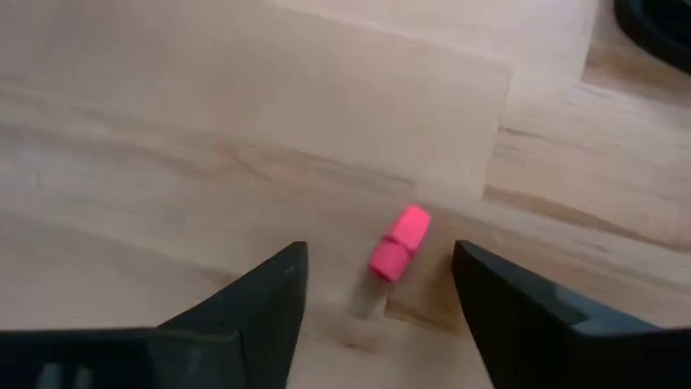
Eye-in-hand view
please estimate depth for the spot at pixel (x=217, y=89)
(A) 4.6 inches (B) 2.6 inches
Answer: A
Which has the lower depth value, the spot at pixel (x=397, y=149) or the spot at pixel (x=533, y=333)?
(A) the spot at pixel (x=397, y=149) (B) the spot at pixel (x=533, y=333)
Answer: B
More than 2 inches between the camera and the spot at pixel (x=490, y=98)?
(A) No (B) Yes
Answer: B
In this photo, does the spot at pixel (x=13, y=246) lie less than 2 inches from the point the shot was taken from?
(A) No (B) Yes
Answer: A
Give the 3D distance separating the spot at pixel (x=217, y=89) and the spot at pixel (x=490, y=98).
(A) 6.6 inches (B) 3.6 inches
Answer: B
